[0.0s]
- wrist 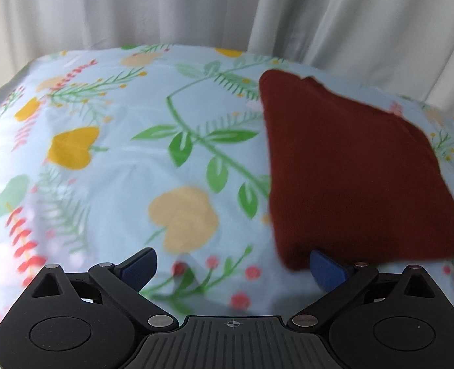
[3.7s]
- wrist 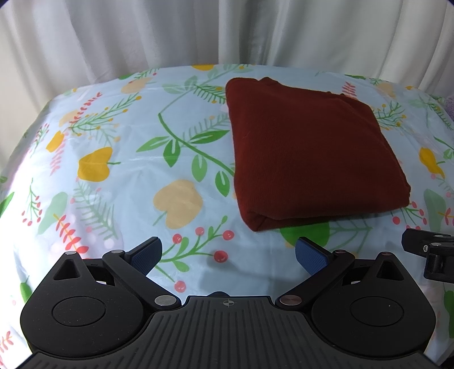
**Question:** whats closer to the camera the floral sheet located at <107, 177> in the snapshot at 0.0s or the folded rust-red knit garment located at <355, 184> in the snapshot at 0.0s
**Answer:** The folded rust-red knit garment.

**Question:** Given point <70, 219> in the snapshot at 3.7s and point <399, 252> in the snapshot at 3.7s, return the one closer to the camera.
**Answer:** Point <399, 252> in the snapshot at 3.7s.

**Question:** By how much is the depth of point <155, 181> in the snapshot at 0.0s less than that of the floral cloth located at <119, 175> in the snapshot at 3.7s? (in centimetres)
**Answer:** 5.0 cm.

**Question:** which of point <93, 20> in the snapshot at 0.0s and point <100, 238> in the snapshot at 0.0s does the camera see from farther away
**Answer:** Point <93, 20> in the snapshot at 0.0s.

